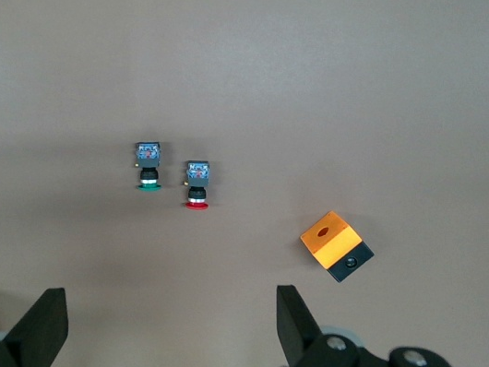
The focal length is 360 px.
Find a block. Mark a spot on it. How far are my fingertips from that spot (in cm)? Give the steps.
Where the fingertips would meet: pixel (172, 292), depth ≈ 16.4 cm
Block: pixel (334, 243), depth ≈ 54.2 cm
Forward = object depth - fingertip depth = 54.2 - 16.4 = 37.8 cm
Right of the fingertips ≈ 22.2 cm
Down from the fingertips ≈ 6.4 cm
Distance = sqrt(forward^2 + right^2 + down^2) = sqrt(37.8^2 + 22.2^2 + 6.4^2) = 44.3 cm
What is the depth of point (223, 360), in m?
0.668
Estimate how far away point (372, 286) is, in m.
0.637
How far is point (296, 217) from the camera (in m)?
0.614
